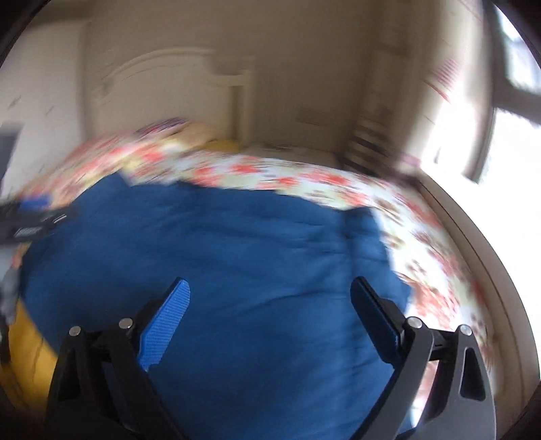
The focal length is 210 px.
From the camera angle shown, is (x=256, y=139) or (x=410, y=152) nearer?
(x=410, y=152)

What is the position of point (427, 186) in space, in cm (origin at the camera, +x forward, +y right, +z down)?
(47.3, 45.1, -10.6)

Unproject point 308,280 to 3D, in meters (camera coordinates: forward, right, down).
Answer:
(0.186, 0.035, 0.052)

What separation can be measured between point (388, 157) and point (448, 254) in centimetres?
52.2

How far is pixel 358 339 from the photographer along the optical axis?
0.456ft

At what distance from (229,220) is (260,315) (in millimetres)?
123

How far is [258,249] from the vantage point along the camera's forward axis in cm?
20.9

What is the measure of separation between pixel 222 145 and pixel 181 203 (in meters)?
1.023

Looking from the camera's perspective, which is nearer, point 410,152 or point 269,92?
point 410,152

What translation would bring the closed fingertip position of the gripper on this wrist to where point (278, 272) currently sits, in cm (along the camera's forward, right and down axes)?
(6.0, 0.6, 0.8)

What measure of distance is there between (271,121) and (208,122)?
0.419m

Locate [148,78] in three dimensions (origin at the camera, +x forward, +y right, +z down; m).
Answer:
(1.084, -0.909, -1.085)

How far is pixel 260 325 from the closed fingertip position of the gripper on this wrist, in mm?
40

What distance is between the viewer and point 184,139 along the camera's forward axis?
3.356 ft

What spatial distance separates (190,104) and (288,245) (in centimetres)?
138.0

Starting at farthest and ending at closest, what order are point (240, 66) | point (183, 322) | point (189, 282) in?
1. point (240, 66)
2. point (189, 282)
3. point (183, 322)

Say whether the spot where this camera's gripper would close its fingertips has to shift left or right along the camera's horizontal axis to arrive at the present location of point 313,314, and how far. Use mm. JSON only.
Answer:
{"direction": "right", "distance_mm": 34}

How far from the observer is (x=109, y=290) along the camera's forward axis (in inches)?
5.32

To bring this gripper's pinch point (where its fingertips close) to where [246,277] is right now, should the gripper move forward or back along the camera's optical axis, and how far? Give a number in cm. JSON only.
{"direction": "forward", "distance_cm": 4.9}

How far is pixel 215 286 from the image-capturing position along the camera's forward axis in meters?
0.164

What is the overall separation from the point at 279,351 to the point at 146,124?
175.0cm

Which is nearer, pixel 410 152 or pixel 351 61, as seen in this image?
pixel 410 152

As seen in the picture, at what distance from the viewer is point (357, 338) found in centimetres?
14.0

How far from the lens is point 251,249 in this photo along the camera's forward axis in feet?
0.679

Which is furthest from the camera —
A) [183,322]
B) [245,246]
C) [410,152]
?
[410,152]

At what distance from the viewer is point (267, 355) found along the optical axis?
122 millimetres

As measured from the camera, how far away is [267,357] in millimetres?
121
